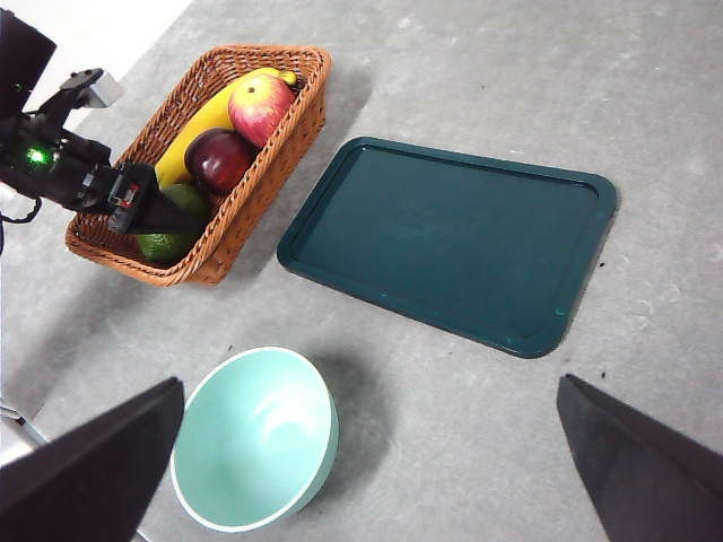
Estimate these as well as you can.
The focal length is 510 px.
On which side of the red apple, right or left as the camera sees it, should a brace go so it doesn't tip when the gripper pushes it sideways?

Left

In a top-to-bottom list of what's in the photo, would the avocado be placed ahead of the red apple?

No

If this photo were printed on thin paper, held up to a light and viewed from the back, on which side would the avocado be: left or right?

Right

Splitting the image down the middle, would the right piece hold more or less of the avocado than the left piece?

Less

